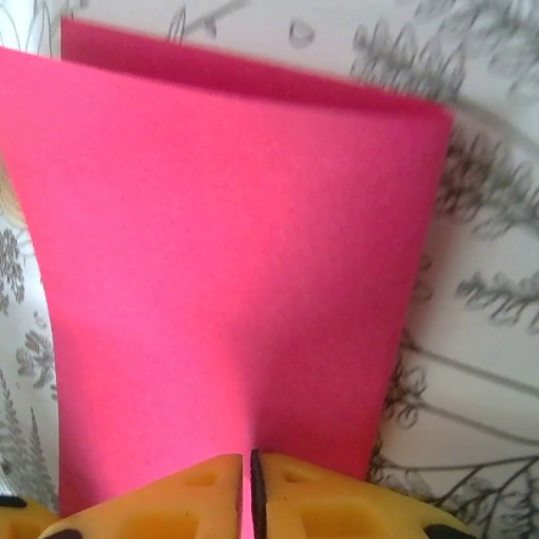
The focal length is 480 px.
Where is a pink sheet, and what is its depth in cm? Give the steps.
Location: (218, 256)
Edges: (196, 48), (247, 464)
Size in the image = √((247 − 196)² + (464 − 48)²) = 419 px
Real size ≈ 7.7 cm
Depth = focal length × real size ÷ size in the image = 480 × 7.7 ÷ 419 = 8.8 cm
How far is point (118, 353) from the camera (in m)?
0.11
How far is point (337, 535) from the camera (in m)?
0.07
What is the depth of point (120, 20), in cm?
8.9
